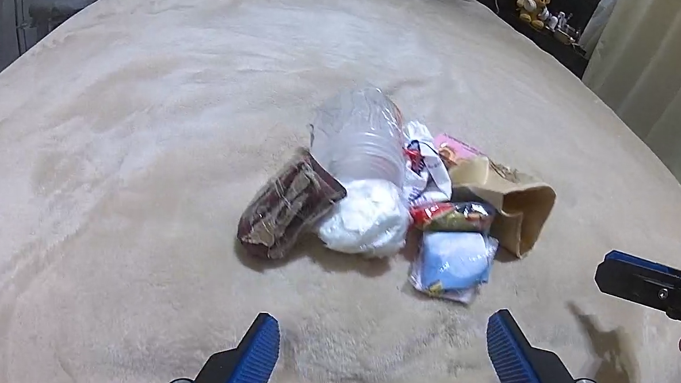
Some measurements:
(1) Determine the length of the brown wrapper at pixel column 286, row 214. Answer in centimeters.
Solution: 6 cm
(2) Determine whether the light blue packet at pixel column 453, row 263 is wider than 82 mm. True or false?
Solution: False
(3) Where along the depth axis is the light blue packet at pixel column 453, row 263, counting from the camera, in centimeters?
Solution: 22 cm
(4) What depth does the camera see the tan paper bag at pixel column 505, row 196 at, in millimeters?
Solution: 230 mm
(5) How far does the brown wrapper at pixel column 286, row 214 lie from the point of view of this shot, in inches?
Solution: 7 in
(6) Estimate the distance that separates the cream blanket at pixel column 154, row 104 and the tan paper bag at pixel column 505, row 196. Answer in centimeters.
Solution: 30 cm
